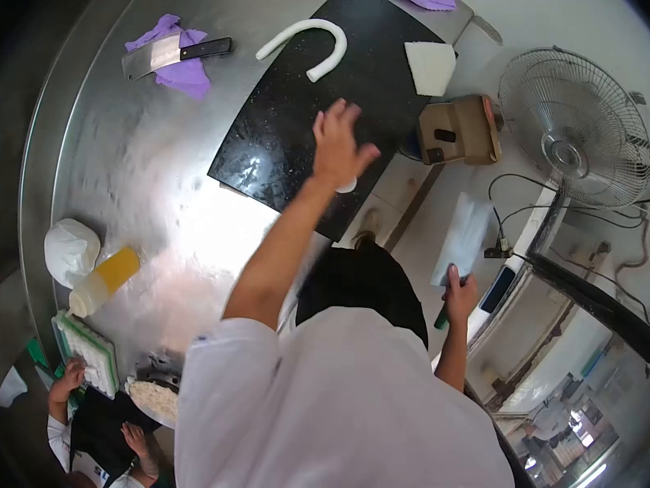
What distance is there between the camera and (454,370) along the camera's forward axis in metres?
0.419

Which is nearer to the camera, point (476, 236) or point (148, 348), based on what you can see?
point (476, 236)

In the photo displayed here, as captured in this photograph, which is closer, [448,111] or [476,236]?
[476,236]

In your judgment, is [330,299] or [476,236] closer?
[476,236]

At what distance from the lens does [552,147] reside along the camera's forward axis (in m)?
0.393

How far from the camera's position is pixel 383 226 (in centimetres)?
139.0

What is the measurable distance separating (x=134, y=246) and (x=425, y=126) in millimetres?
1191

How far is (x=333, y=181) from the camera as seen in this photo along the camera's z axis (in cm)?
41.5

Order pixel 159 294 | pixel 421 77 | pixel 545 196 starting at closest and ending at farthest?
pixel 421 77 → pixel 159 294 → pixel 545 196

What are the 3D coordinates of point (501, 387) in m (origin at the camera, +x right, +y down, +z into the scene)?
(0.664, 0.537, 0.651)

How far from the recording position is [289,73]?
395mm

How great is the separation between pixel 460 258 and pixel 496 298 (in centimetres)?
39.0

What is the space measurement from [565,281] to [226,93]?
97.6cm

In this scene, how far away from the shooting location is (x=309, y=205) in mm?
385

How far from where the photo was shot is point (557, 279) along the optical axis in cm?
48.4

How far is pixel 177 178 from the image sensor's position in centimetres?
45.4

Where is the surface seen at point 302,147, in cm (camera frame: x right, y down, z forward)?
(-4.4, -18.2, 44.7)

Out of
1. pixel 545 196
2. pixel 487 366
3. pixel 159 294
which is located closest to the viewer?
pixel 159 294

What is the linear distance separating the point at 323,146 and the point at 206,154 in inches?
9.43

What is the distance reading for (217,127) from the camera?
0.433 metres

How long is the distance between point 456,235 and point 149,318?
31.86 inches

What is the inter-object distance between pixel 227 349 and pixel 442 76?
621 millimetres

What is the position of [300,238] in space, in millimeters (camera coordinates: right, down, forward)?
(-36, -9, 371)
